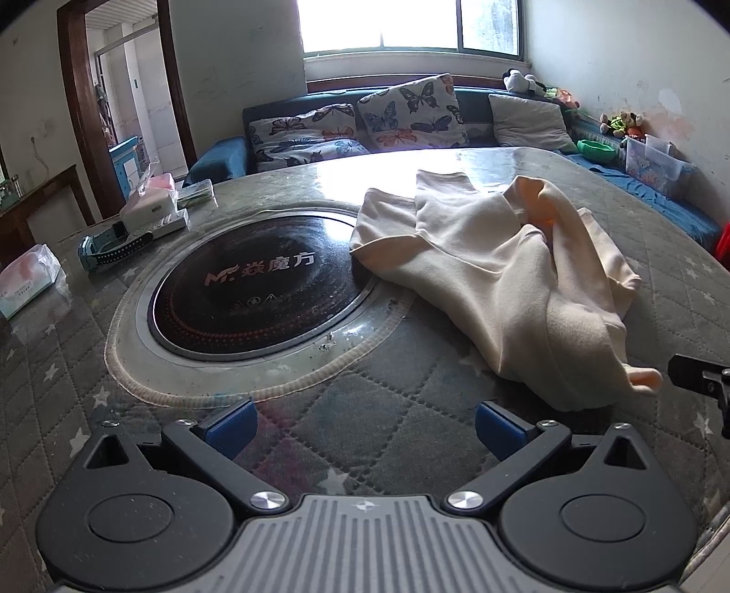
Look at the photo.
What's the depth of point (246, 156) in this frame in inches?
About 63.8 inches.

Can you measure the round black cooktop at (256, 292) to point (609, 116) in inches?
Roughly 108.3 inches.

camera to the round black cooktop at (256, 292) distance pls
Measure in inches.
I'd say 11.6 inches.

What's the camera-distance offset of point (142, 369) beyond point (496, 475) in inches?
It's 6.4 inches farther away.

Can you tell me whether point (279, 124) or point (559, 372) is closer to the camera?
It looks like point (559, 372) is nearer.

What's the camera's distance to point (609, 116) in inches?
The depth is 65.0 inches.

